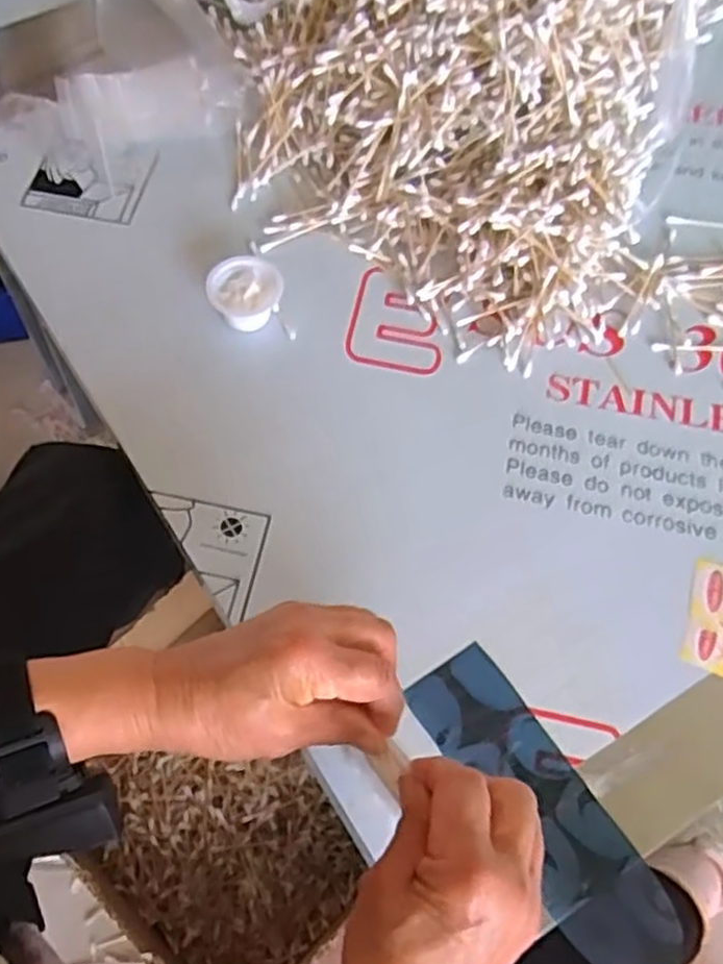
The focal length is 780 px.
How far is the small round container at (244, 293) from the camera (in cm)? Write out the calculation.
Opposite edges: (205, 290), (283, 290)
Actual size ≈ 5.8 cm
Size in the image = 283 - 205 = 78 px
Distance from the camera = focal length × actual size / size in the image = 780 × 5.8 / 78 = 58.0 cm
